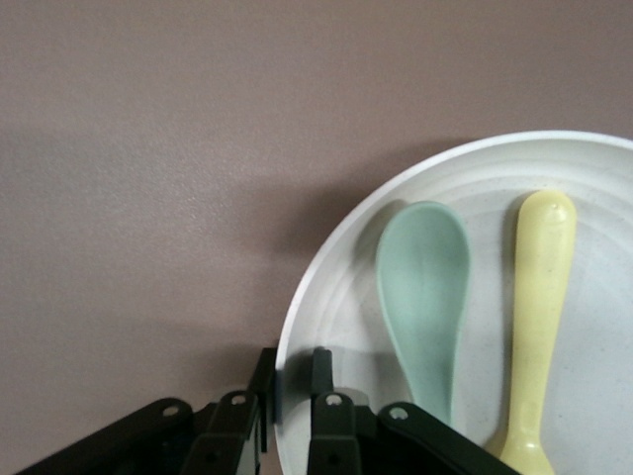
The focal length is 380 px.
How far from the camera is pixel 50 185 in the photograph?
154 millimetres

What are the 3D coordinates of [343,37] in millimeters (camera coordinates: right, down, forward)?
(10, -82, 153)

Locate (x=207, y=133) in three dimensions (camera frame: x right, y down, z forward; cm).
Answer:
(-4.5, -4.4, 15.4)

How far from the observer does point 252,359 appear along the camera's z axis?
0.524 ft

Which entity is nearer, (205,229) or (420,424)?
(420,424)

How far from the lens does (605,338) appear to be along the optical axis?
6.01 inches

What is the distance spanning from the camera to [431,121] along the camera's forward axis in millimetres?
155

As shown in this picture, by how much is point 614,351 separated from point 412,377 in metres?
0.084

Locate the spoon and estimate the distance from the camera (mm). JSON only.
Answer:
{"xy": [425, 297], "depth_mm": 146}

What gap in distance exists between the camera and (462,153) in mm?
129

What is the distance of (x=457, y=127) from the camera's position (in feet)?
0.509

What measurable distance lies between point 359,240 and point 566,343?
0.095 metres

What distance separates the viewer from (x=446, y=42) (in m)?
0.154

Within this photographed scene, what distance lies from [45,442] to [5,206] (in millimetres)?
99

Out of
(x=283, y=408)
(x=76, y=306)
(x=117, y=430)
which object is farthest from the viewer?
(x=76, y=306)

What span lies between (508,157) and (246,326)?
0.119 metres

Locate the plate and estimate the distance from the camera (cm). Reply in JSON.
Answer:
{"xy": [336, 297], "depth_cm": 14.8}

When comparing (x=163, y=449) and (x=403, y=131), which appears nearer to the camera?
(x=163, y=449)

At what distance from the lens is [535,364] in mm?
147
